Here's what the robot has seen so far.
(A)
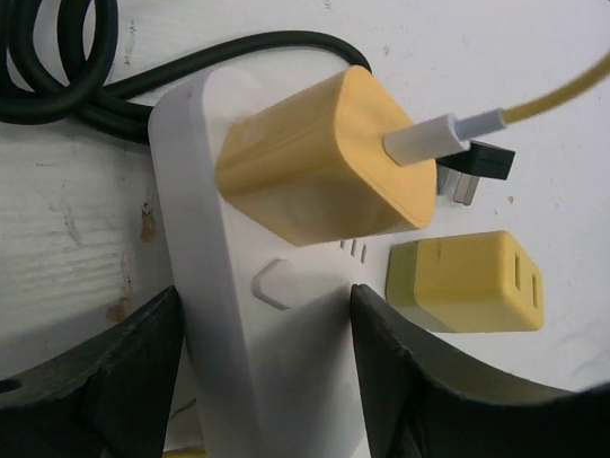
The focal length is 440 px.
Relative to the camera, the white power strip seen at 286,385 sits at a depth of 12.6 cm.
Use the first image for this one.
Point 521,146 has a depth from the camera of 32.7 cm.
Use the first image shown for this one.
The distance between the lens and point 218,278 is 11.8 cm.
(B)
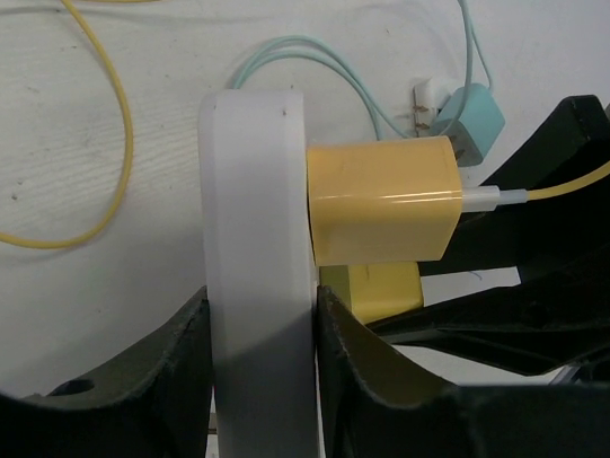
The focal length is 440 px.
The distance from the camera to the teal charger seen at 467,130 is 29.2 cm.
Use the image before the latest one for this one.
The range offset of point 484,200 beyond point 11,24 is 16.6 cm.
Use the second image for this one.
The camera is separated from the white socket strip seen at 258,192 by 12.1 cm.
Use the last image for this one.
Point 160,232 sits 22.0 cm from the camera.
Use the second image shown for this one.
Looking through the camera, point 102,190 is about 20.6 cm away.
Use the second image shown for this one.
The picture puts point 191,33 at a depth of 23.5 cm.
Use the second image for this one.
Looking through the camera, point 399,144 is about 13.2 cm away.
